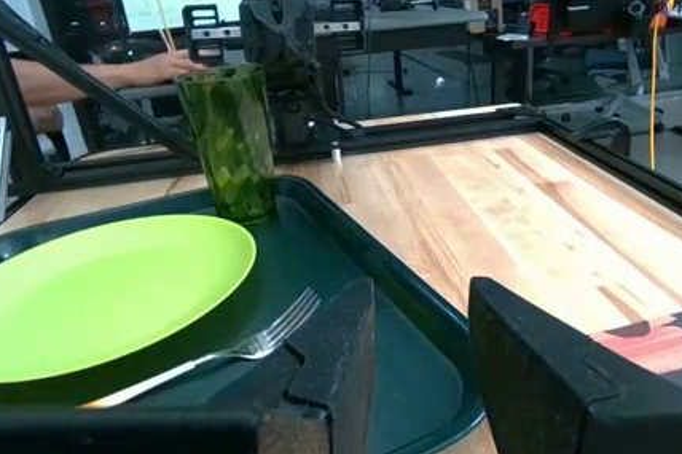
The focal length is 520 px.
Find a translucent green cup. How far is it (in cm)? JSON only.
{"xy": [220, 91], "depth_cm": 48.4}
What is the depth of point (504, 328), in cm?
8.3
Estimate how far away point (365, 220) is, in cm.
54.8
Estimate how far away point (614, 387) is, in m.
0.06
